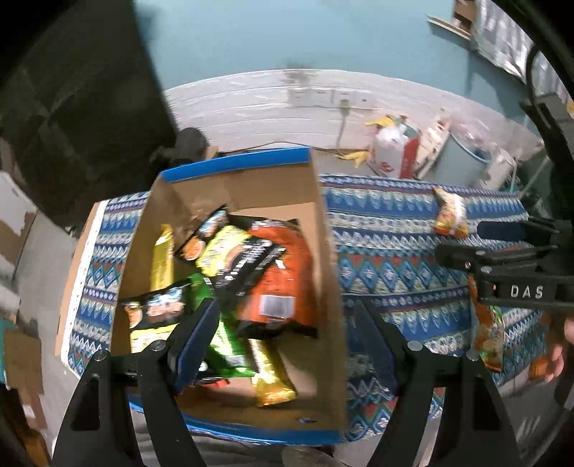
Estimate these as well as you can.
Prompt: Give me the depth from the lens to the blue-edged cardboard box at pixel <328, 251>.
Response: 19.6cm.

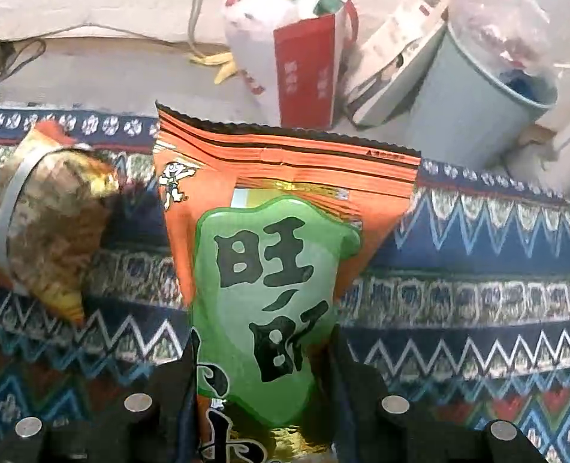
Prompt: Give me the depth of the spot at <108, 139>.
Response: 18.3cm.

